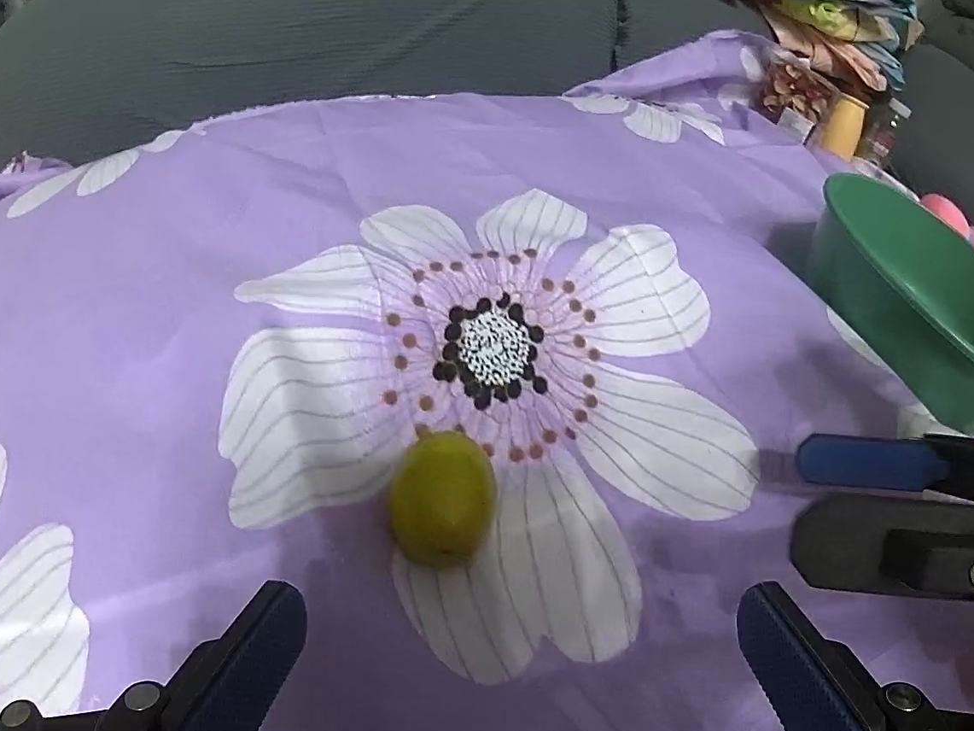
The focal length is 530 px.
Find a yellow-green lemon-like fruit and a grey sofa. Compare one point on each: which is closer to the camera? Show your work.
Yellow-green lemon-like fruit: at (443, 497), depth: about 15.3 cm
Grey sofa: at (305, 37), depth: about 38.0 cm
Depths: 15.3 < 38.0
Closer: yellow-green lemon-like fruit
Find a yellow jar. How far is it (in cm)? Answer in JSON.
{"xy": [842, 122], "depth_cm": 61.2}
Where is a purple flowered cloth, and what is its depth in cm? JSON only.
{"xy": [142, 326], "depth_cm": 20.0}
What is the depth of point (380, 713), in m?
0.120
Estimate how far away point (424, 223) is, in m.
0.256
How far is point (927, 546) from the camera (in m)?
0.069
